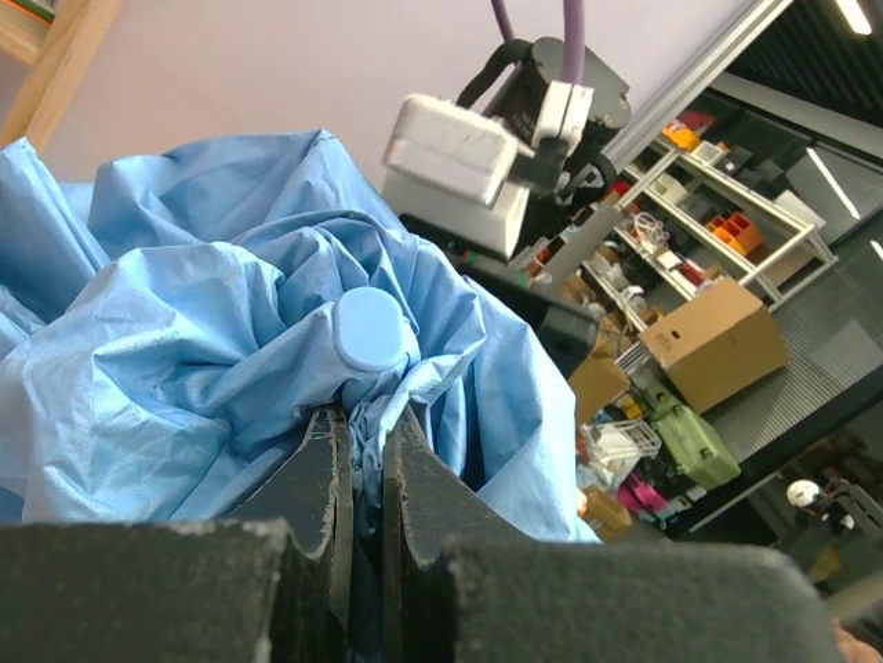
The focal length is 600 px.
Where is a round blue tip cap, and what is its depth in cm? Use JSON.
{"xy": [370, 323], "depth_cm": 12.4}
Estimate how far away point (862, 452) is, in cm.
345.4
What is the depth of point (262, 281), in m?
0.135
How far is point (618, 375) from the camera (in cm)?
324.5
